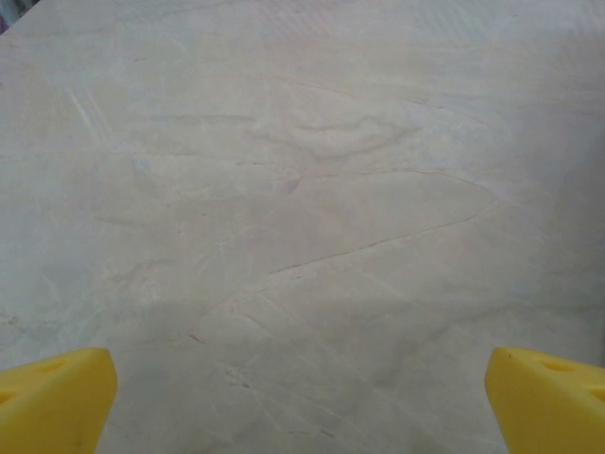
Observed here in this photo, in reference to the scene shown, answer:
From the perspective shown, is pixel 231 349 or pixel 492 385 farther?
pixel 231 349

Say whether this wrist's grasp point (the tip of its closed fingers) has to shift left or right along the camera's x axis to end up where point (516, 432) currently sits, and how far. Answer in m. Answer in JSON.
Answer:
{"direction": "right", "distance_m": 0.049}

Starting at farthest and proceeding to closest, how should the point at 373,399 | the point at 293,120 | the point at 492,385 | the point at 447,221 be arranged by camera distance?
the point at 293,120 > the point at 447,221 > the point at 373,399 > the point at 492,385

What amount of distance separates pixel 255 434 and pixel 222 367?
26mm

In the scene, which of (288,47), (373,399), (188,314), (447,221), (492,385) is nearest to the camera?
(492,385)

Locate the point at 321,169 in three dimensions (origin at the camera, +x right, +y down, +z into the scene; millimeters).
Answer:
(13, -31, 199)

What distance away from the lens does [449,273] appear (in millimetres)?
158

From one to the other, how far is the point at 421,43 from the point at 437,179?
0.146 meters

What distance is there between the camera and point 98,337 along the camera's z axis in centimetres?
14.7

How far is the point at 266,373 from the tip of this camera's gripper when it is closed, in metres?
0.048

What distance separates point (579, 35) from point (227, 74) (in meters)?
0.266

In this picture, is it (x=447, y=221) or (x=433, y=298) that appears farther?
(x=447, y=221)

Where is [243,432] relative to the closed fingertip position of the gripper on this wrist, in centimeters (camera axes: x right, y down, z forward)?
(-1.9, 3.4, 3.1)

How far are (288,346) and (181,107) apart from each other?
17.3 centimetres

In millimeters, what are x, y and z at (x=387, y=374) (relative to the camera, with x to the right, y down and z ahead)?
(33, 53, 134)

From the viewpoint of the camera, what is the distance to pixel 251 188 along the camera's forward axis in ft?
0.633

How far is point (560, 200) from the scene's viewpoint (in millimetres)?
181

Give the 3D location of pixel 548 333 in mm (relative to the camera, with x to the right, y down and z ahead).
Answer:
(97, 40, 141)

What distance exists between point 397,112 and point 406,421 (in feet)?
0.568

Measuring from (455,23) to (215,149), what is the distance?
0.229 meters

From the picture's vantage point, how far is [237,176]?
0.199m

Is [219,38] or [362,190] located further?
[219,38]

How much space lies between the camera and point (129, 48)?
0.291m

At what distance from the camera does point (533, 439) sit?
77 mm

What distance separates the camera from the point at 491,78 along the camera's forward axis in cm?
24.7

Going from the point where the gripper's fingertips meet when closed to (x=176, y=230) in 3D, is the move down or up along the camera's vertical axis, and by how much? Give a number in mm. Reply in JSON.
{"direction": "up", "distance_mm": 34}

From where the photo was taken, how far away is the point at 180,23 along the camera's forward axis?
316 mm
